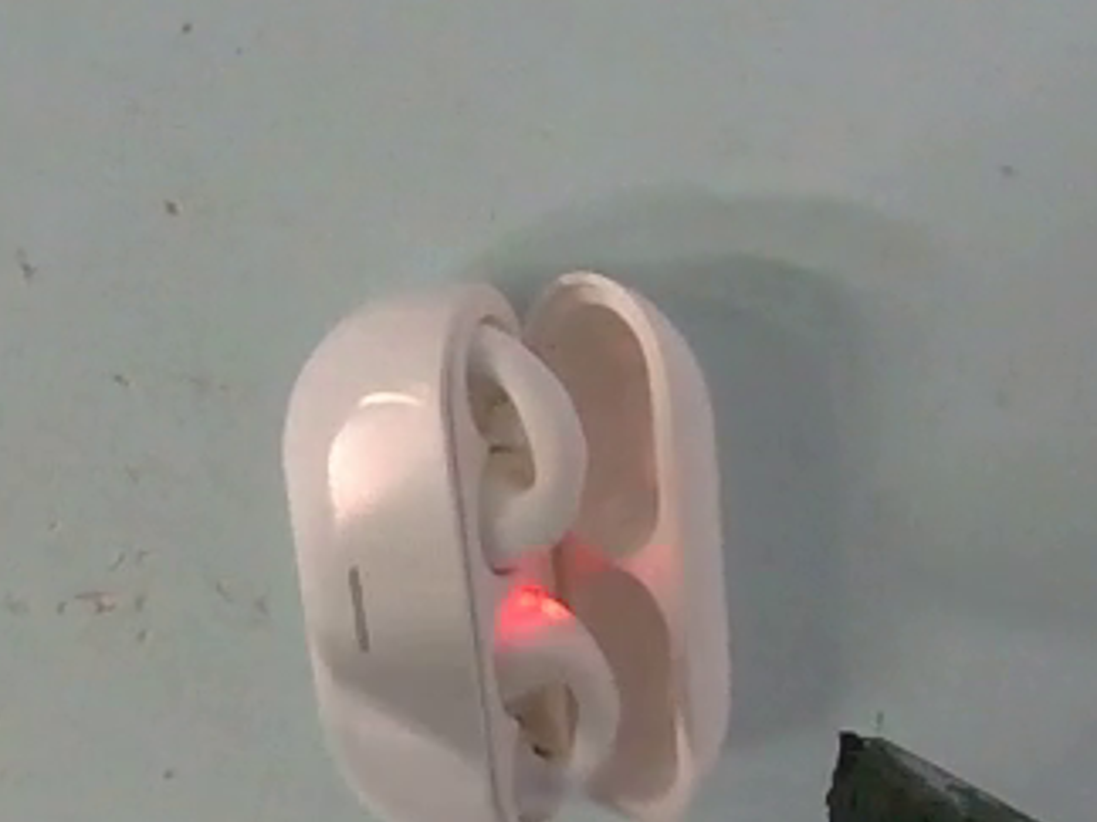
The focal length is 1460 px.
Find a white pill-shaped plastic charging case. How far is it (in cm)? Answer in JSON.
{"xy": [499, 438], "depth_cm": 15.9}
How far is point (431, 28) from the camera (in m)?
0.167
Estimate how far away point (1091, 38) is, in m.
0.159
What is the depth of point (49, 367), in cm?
18.2
